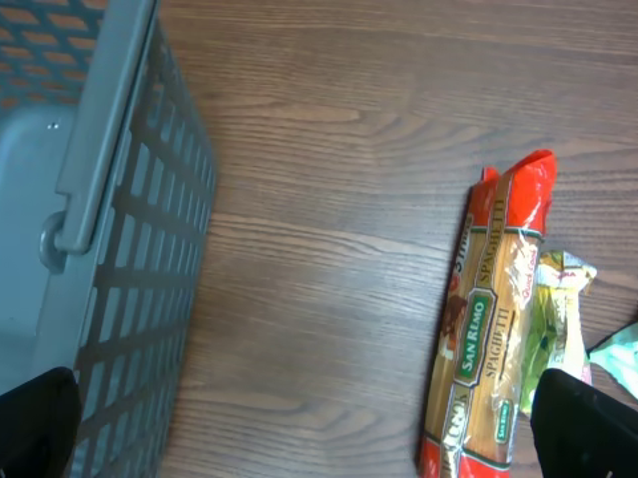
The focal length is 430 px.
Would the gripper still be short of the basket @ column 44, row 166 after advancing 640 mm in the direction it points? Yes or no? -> No
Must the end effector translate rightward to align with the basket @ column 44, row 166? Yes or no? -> No
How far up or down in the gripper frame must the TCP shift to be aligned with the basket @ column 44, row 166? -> 51 mm down
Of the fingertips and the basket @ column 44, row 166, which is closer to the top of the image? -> The basket @ column 44, row 166
